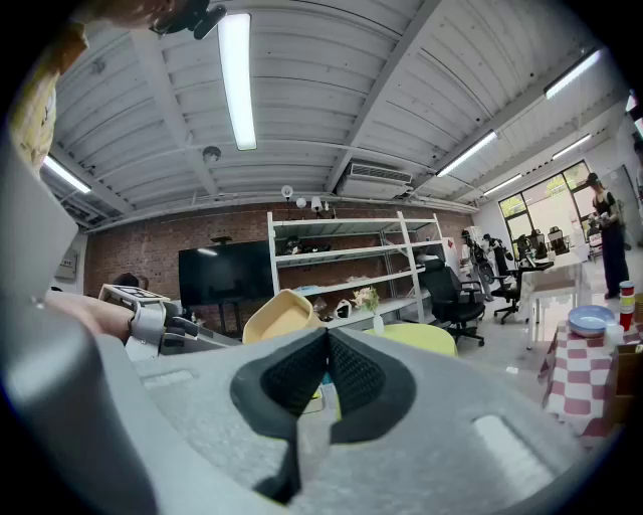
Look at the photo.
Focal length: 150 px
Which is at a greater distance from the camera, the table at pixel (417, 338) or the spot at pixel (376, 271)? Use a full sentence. In terms of distance to the camera, between the table at pixel (417, 338) and the spot at pixel (376, 271) the larger belongs to the spot at pixel (376, 271).
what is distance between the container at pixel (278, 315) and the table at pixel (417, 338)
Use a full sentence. The actual distance between the container at pixel (278, 315) and the table at pixel (417, 338) is close to 0.84 m.
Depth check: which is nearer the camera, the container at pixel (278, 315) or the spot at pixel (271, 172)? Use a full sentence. Between the spot at pixel (271, 172) and the container at pixel (278, 315), the nearer to the camera turns out to be the container at pixel (278, 315).
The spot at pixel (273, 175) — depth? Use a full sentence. The range from the camera to the spot at pixel (273, 175) is 2.51 m.
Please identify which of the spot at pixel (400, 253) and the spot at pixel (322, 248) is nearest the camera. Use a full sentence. Of the spot at pixel (400, 253) and the spot at pixel (322, 248), the one in front from the camera's view is the spot at pixel (322, 248).
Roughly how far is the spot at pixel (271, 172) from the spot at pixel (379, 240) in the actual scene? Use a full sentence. In the real scene, the spot at pixel (271, 172) and the spot at pixel (379, 240) are separated by 2.45 m, point to point.
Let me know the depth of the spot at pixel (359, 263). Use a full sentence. The spot at pixel (359, 263) lies at roughly 2.83 m from the camera.
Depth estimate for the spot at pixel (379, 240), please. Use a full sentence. The spot at pixel (379, 240) lies at roughly 3.04 m from the camera.
